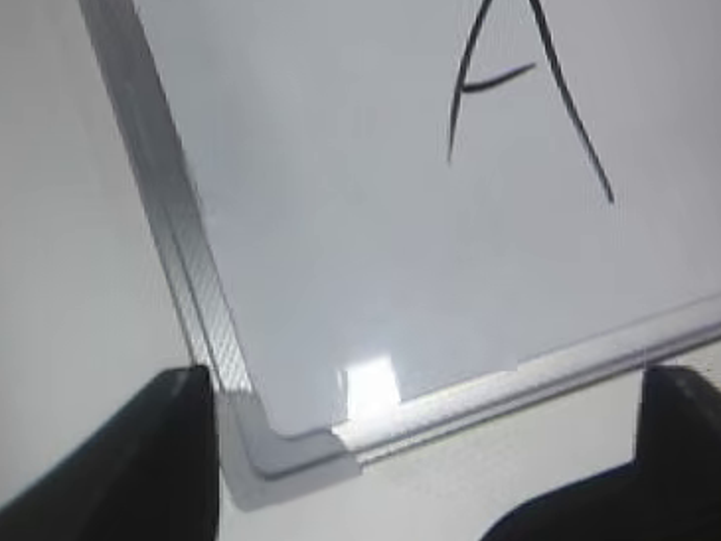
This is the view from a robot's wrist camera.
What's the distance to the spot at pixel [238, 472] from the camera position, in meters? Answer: Approx. 0.371 meters
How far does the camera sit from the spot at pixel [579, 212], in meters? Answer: Approx. 0.392 meters
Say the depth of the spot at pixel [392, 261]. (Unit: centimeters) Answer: Approx. 38.0 centimeters
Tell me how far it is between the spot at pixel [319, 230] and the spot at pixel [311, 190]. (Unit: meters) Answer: Approx. 0.016 meters
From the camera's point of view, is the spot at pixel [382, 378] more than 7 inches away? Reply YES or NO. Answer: YES
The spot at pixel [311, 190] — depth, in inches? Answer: Approx. 14.8 inches
